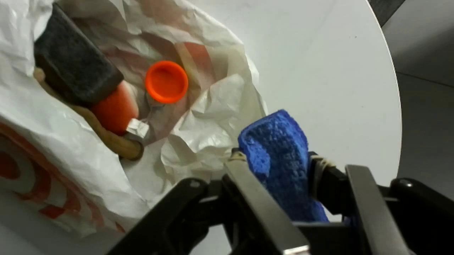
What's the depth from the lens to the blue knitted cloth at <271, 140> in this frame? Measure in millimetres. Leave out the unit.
154

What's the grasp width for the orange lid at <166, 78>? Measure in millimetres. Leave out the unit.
51

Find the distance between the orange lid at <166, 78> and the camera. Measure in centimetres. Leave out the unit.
31.8

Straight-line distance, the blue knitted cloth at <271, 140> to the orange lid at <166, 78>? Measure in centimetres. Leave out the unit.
20.5

